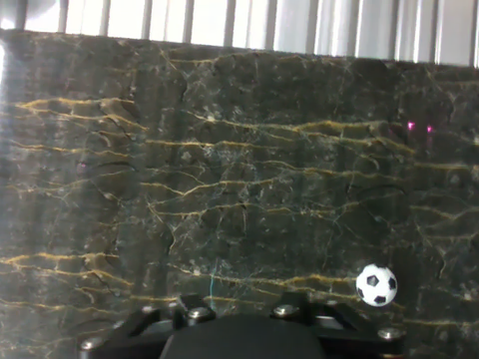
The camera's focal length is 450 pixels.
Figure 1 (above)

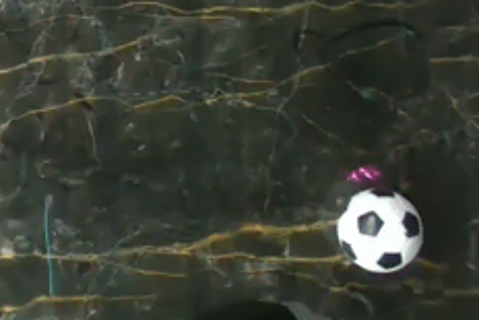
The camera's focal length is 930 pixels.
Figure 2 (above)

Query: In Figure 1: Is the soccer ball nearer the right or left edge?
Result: right
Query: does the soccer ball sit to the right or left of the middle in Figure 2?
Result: right
